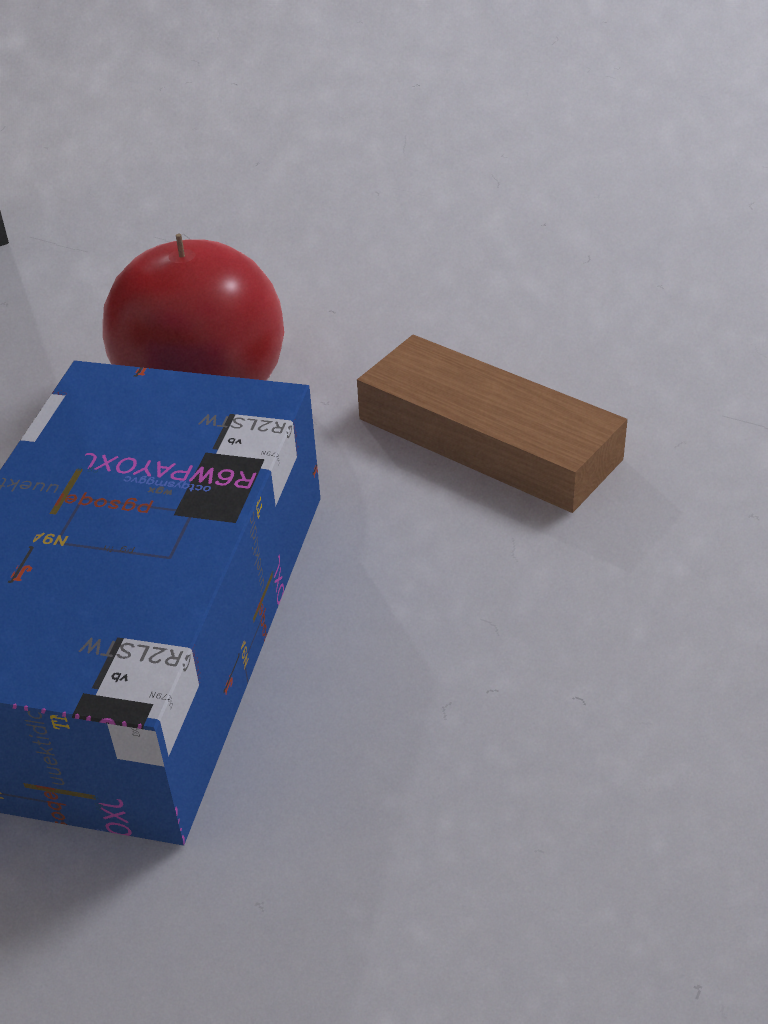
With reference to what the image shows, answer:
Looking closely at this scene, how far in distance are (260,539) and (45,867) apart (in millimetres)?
133

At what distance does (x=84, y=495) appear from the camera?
47.7 centimetres

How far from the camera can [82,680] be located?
0.412 metres

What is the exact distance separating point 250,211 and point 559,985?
485 millimetres

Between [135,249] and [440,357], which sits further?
[135,249]

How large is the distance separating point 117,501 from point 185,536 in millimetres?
33

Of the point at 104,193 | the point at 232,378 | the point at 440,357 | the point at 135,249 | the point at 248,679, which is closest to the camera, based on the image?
the point at 248,679

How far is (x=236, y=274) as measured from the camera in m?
0.570

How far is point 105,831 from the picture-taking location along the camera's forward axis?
1.451ft

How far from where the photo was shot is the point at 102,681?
1.350 feet

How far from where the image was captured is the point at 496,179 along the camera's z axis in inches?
30.01

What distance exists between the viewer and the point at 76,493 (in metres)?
0.478

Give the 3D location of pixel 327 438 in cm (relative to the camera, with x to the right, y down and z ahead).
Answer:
(-2.5, -3.3, 59.3)

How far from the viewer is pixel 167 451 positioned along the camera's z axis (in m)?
0.494

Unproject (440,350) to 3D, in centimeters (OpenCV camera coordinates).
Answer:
(2.6, -7.3, 60.1)

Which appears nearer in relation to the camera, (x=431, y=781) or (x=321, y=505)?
(x=431, y=781)

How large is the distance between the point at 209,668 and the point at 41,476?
10.4 cm
